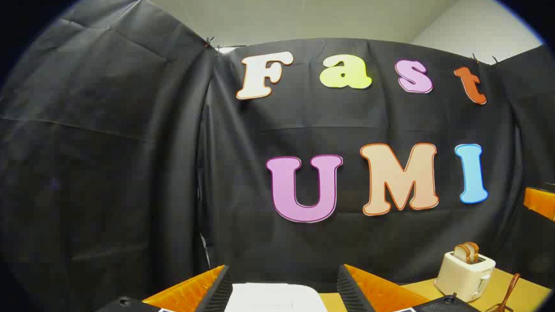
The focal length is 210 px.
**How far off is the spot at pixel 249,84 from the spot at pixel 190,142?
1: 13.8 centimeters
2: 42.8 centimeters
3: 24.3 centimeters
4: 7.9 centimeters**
2

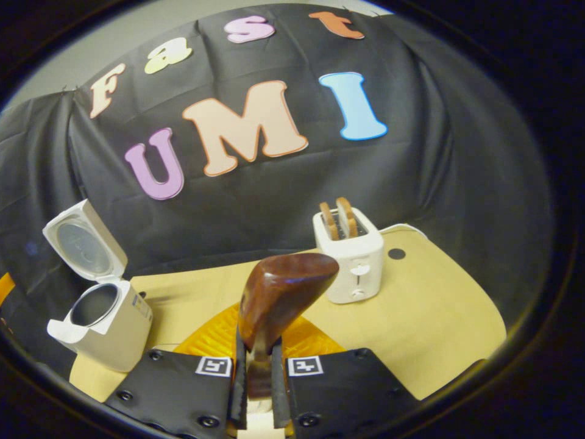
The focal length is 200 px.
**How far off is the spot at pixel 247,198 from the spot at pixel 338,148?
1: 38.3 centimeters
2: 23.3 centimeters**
1

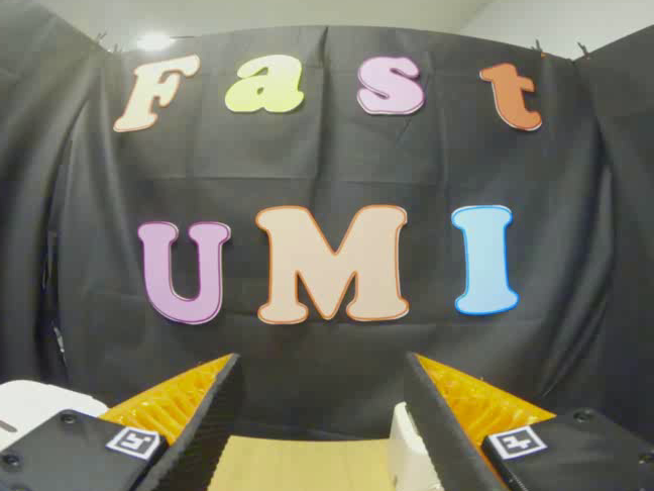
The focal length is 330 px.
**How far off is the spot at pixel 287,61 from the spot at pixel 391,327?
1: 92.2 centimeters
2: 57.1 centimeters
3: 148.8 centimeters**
1

